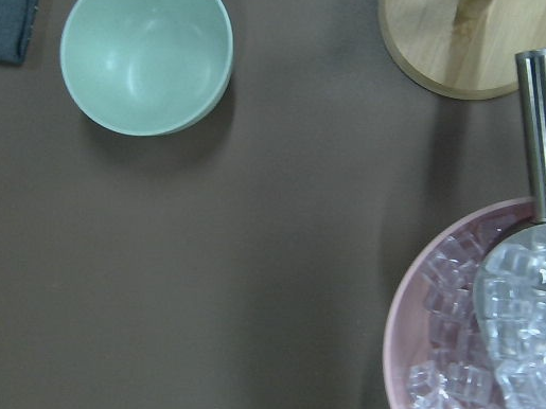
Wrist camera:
viewer distance to the spot at pixel (390,184) = 39.5 cm
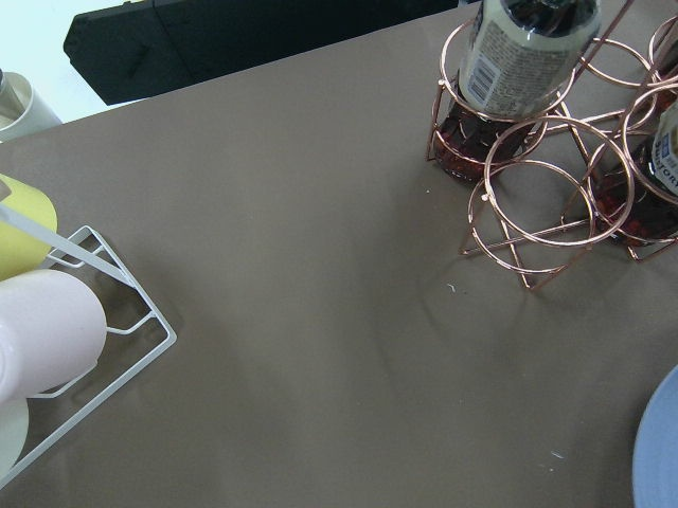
viewer distance to the spot at pixel (148,334) = 40.3 cm
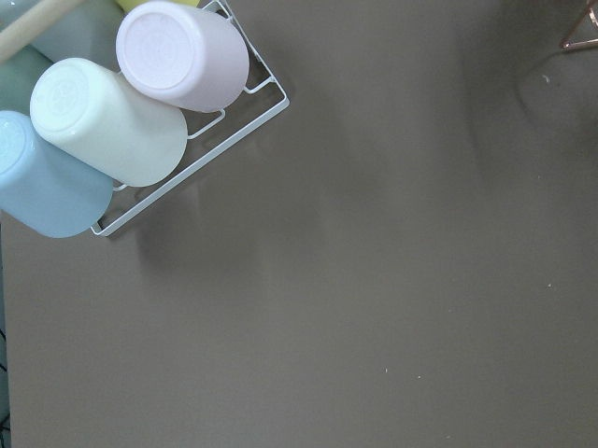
viewer distance to the spot at pixel (504,148) = 37.2 cm
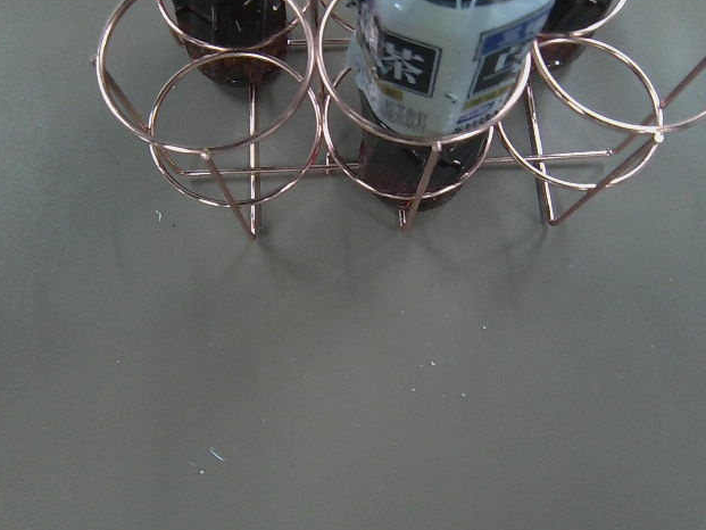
viewer distance to the spot at pixel (651,491) = 28.4 cm
